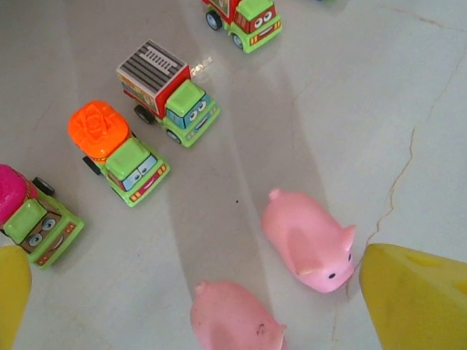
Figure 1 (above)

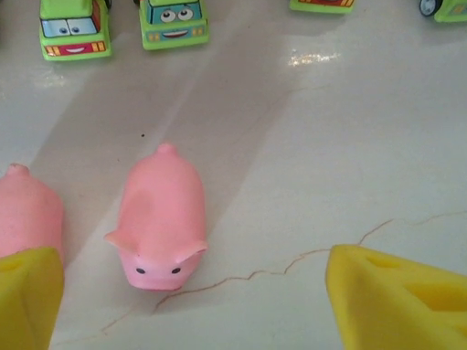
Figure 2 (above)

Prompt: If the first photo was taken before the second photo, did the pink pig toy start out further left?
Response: no

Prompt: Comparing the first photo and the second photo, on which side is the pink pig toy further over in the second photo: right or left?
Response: left

